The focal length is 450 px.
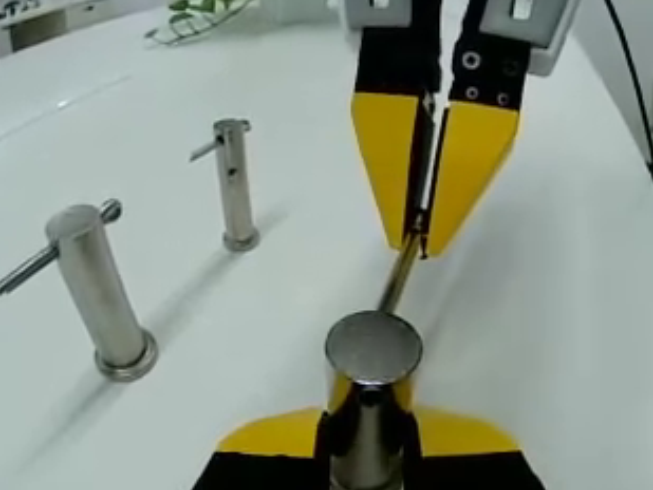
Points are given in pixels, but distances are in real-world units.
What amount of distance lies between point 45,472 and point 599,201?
1.079ft

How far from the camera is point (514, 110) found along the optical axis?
0.112 m

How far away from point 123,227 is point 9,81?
1.895ft

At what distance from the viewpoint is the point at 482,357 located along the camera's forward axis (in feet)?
0.536

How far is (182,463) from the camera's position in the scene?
0.422 ft

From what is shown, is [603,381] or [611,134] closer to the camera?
[603,381]

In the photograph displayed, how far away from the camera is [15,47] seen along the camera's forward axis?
2757 mm

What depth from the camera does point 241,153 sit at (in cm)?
19.2

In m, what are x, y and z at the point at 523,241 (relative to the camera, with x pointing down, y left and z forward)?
(-0.001, -0.105, 0.224)

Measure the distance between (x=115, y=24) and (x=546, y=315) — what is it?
1.159m

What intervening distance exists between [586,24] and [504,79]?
235.0cm

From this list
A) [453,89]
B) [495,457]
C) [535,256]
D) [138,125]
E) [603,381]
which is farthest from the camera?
[138,125]

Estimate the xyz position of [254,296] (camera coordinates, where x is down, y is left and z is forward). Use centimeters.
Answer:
(2.3, 3.1, 19.3)

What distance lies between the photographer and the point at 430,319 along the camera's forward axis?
181 mm

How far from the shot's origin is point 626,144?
0.342 meters

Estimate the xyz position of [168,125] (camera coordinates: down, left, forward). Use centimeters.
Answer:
(-9.9, 13.5, 35.3)

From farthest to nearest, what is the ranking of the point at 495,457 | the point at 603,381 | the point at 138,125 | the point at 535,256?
the point at 138,125 → the point at 535,256 → the point at 603,381 → the point at 495,457

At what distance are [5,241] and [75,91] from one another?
1.059 feet

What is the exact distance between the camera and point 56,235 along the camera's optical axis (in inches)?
4.67

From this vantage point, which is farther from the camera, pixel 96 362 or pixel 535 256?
pixel 535 256

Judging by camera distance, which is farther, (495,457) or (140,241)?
(140,241)

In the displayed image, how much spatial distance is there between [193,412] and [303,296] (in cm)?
7.1

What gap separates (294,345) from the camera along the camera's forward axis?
172mm
